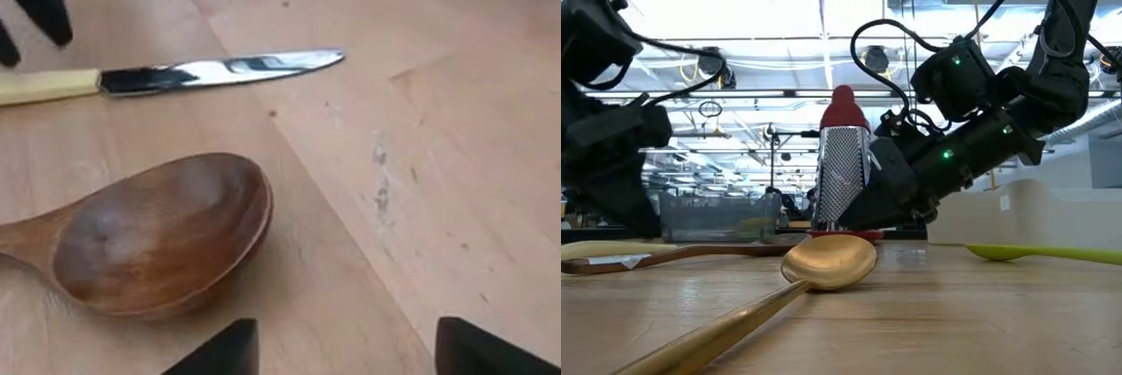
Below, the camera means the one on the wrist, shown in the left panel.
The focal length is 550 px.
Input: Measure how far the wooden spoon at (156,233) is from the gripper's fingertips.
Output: 7 centimetres.
